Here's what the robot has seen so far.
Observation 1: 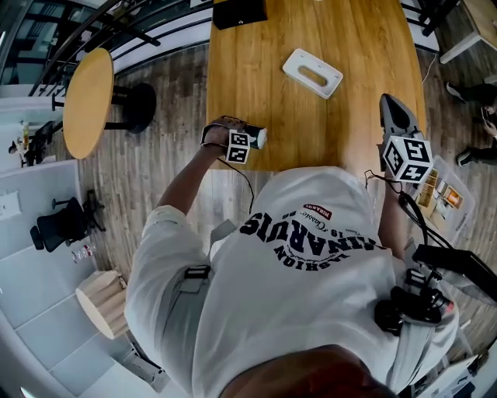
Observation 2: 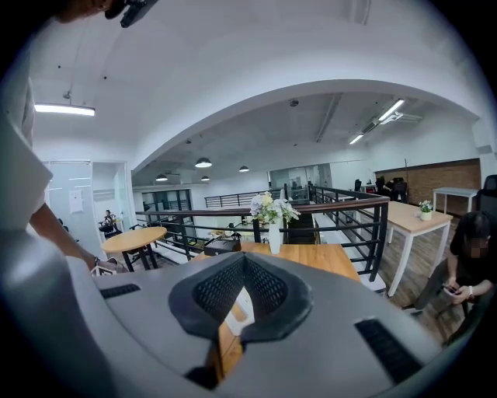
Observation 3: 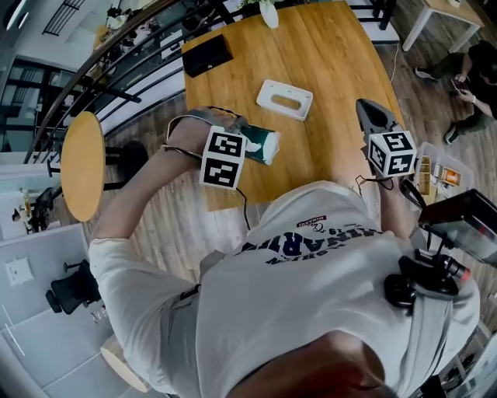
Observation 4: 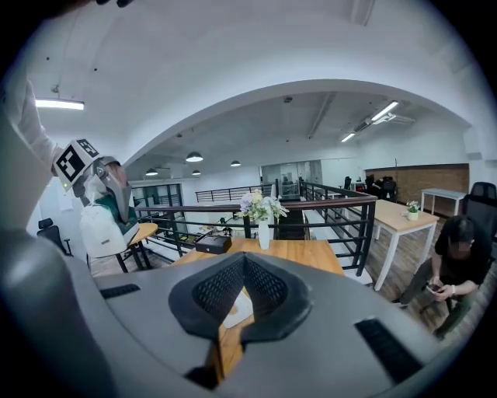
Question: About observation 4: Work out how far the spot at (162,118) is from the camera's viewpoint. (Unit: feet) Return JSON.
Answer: {"result_ft": 4.7}

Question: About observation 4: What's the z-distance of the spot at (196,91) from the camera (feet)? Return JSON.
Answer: {"result_ft": 3.8}

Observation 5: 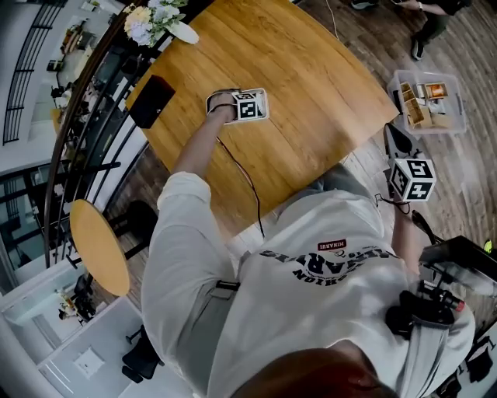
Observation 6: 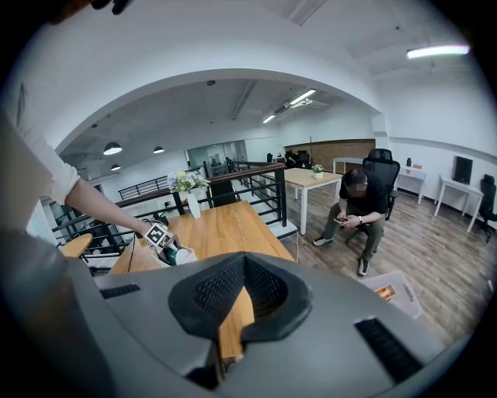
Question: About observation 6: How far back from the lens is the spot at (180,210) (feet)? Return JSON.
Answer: {"result_ft": 4.1}

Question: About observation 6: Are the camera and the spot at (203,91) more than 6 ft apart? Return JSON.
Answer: {"result": true}

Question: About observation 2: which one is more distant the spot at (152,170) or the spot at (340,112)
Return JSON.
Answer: {"result": "spot at (152,170)"}

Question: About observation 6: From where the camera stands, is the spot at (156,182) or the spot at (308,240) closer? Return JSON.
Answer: {"result": "spot at (308,240)"}

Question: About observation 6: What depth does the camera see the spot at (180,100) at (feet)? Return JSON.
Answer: {"result_ft": 10.0}

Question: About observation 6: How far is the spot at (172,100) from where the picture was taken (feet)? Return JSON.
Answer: {"result_ft": 9.4}

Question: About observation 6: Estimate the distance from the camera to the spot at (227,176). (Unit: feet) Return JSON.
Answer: {"result_ft": 4.0}

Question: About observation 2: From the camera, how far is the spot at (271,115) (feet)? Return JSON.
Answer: {"result_ft": 10.9}

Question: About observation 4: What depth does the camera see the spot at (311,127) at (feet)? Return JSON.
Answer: {"result_ft": 14.6}

